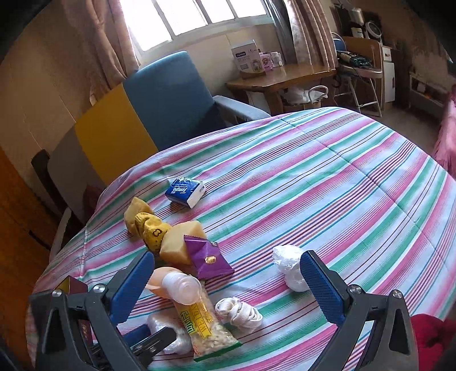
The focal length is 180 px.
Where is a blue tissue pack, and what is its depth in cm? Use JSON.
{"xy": [185, 191], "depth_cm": 32.0}
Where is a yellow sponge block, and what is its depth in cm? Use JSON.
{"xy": [179, 243], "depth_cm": 21.9}
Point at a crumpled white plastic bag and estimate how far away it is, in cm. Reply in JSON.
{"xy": [288, 268], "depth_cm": 15.9}
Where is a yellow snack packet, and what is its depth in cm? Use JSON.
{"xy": [205, 328], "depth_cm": 15.2}
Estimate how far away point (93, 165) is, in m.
0.748
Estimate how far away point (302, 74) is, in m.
0.648
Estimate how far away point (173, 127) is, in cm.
79.3
